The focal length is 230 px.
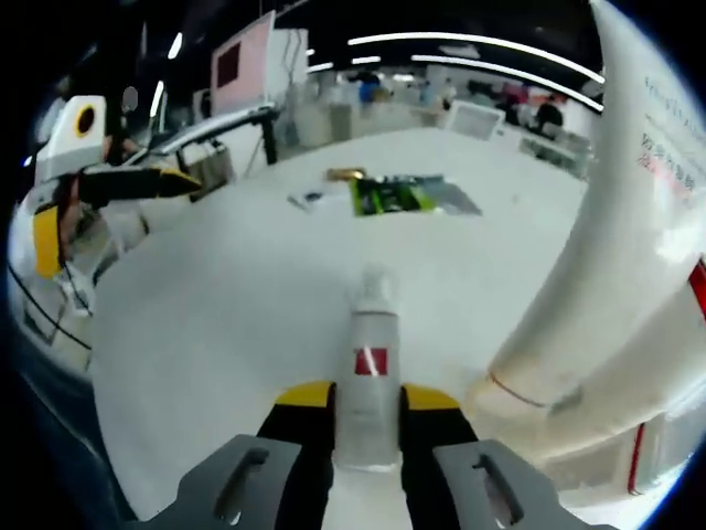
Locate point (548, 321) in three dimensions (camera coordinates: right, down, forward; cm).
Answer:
(6.0, 1.5, 6.0)

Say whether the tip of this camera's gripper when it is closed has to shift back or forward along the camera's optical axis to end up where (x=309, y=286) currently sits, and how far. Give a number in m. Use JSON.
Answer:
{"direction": "forward", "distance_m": 0.052}

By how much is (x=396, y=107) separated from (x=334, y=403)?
2675 mm

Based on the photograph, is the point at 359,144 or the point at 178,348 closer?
the point at 178,348

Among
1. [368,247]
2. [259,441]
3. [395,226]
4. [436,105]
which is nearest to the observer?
[259,441]

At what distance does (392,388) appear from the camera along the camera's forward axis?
9.5 centimetres

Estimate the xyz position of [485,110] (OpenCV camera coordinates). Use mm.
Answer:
(802, -1121, 1147)

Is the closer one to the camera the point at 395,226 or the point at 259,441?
the point at 259,441

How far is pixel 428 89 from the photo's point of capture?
8.739ft

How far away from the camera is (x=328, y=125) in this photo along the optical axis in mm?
2803

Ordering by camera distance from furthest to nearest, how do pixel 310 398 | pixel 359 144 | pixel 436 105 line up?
pixel 436 105, pixel 359 144, pixel 310 398

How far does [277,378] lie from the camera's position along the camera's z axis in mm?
125

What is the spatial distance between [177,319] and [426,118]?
2.612m

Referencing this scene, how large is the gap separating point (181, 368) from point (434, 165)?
475 mm

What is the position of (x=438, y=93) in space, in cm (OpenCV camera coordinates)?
(108.2, -280.0, 266.1)

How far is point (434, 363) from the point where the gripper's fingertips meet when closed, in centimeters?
3.0

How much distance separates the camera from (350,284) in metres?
0.181

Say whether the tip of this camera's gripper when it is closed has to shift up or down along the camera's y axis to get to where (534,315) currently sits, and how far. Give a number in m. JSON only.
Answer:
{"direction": "up", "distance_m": 0.041}

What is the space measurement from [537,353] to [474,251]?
0.524ft

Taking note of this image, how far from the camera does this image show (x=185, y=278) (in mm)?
186

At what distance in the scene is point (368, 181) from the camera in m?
0.326

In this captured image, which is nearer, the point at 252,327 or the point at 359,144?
the point at 252,327

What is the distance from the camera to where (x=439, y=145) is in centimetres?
54.7

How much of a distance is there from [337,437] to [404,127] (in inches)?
105.32

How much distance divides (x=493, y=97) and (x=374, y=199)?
14.466ft

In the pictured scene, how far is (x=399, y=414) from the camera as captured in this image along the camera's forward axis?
8.7 cm

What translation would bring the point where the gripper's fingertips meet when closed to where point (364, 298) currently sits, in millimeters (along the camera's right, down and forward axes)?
(-13, -42, 9)
